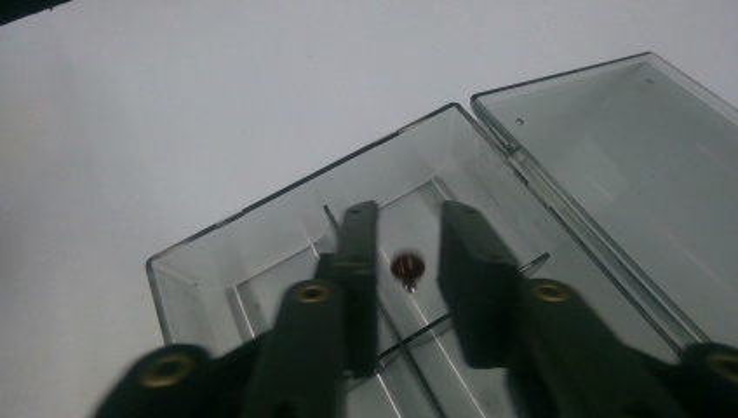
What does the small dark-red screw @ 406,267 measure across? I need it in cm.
1.2 cm.
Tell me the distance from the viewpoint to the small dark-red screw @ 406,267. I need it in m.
0.154 m.
